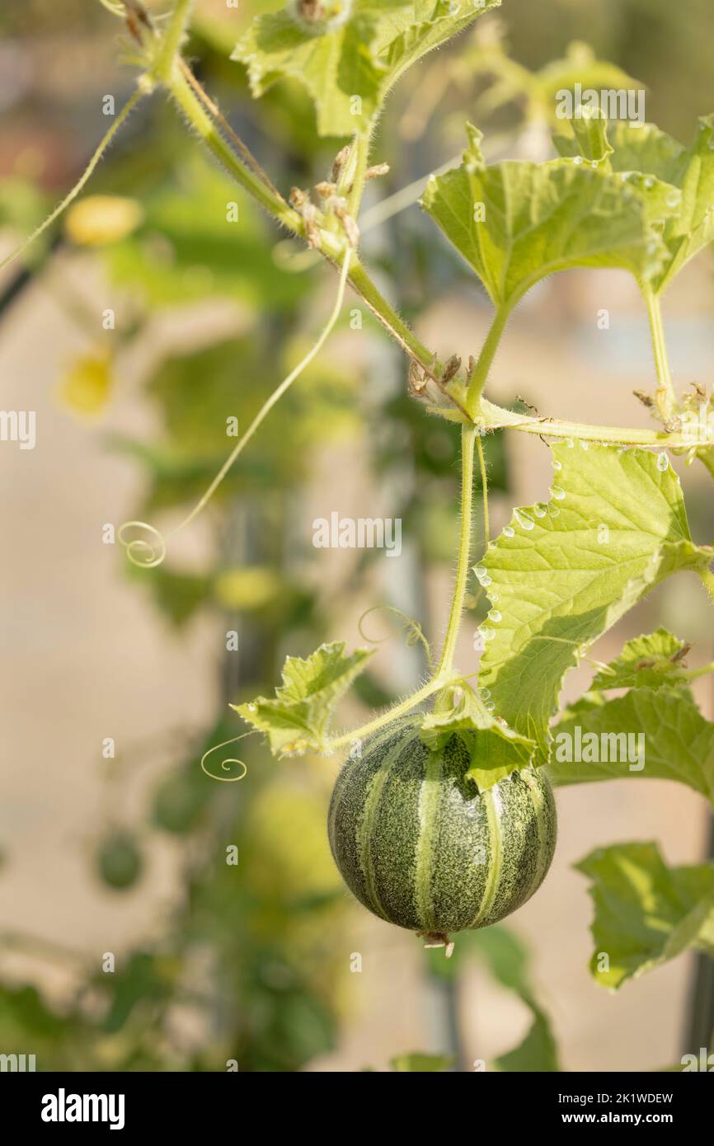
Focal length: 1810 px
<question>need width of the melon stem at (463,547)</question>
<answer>0.004 metres.</answer>
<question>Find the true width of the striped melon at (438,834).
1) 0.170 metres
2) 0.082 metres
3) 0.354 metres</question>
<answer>2) 0.082 metres</answer>
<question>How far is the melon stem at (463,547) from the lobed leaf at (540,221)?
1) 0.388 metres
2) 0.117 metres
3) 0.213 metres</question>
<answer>2) 0.117 metres</answer>
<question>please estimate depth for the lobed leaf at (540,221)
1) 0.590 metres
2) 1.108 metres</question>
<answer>1) 0.590 metres</answer>
